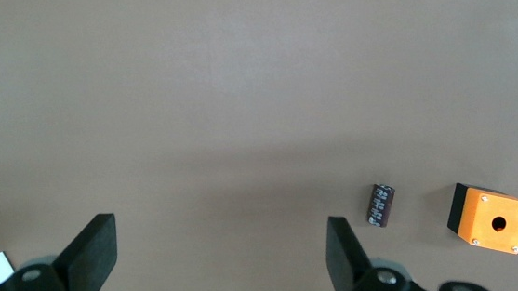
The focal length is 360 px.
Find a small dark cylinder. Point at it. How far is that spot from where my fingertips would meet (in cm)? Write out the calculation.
Where the fingertips would meet: at (225, 225), depth ≈ 16.4 cm
Small dark cylinder: at (380, 205), depth ≈ 56.0 cm
Forward = object depth - fingertip depth = 56.0 - 16.4 = 39.6 cm
Right of the fingertips ≈ 21.7 cm
Down from the fingertips ≈ 11.3 cm
Straight-line distance = √(forward² + right² + down²) = √(39.6² + 21.7² + 11.3²) = 46.5 cm
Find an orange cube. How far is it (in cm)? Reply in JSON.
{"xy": [490, 218], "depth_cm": 52.2}
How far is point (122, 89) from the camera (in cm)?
59.5
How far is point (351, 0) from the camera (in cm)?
58.1
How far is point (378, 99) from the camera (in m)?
0.583
